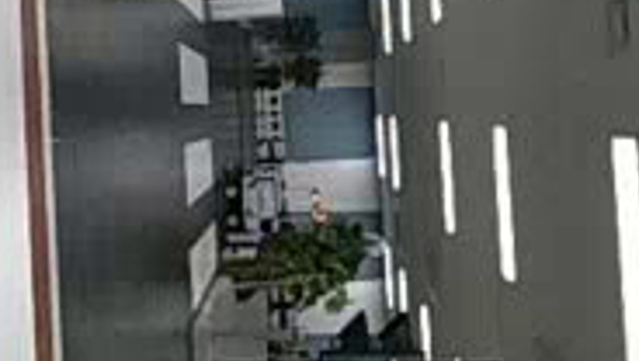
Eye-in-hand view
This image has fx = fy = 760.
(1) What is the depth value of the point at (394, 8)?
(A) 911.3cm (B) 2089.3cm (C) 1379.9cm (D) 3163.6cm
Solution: A
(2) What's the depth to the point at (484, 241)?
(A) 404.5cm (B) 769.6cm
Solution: B
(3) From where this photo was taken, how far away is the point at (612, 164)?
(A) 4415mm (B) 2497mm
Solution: A
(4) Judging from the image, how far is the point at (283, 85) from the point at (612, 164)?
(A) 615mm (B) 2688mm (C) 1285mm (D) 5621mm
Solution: D
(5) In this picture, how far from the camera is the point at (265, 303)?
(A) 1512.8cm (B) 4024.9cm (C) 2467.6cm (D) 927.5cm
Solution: D
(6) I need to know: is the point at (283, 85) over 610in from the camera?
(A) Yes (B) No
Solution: B
